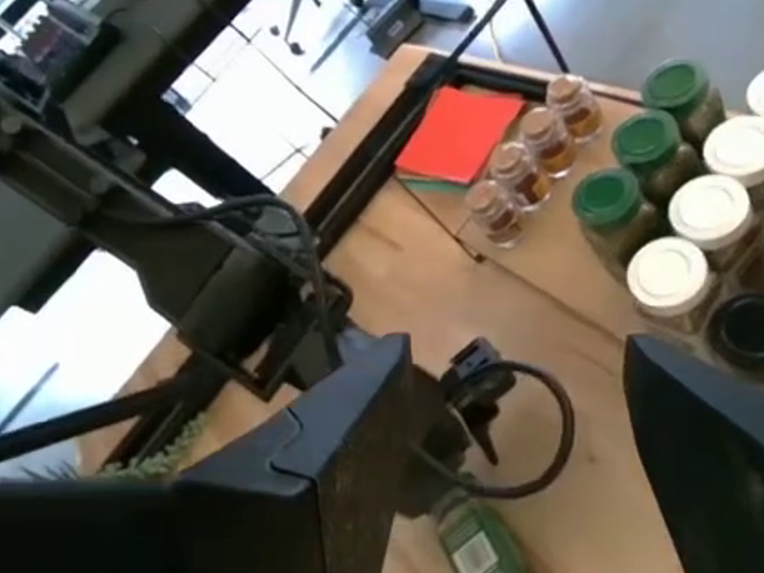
Operator question: is the taller green-lidded jar at [650, 151] on the right of the gripper? Write 1 for yes and 0 for no. 1
What forward advance puts the fingertips level with the green lid at [606, 197]? Around 27.6 cm.
What is the projected distance from the fingertips to the taller green-lidded jar at [650, 151] along the approach direction? Around 28.6 cm.
aim check on the green lid at [606, 197], tolerance 4.1 cm
Write 1 for yes and 0 for no. 0
